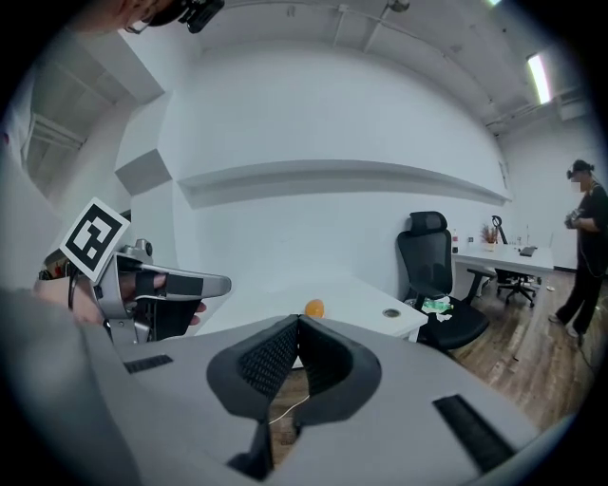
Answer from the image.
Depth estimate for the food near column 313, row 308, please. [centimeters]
approximately 46.0 cm
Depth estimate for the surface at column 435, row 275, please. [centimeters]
approximately 82.9 cm
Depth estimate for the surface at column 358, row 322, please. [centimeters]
approximately 42.7 cm
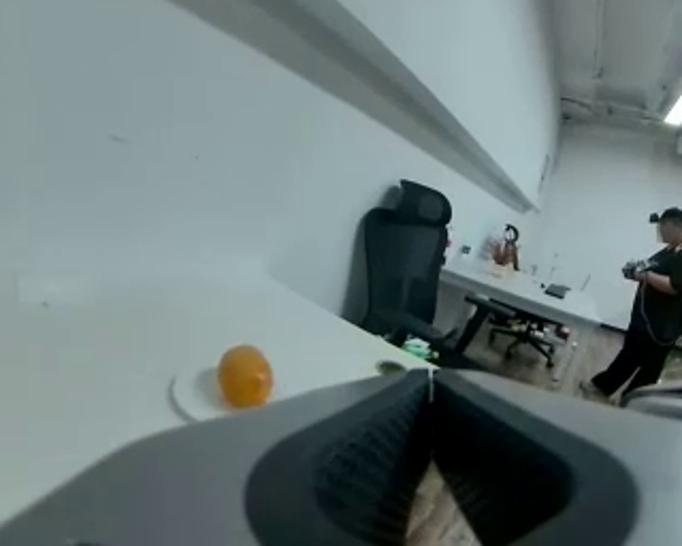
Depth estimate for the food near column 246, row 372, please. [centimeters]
approximately 41.8 cm
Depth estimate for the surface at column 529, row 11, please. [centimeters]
approximately 137.8 cm
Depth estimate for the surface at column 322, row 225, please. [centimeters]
approximately 105.6 cm
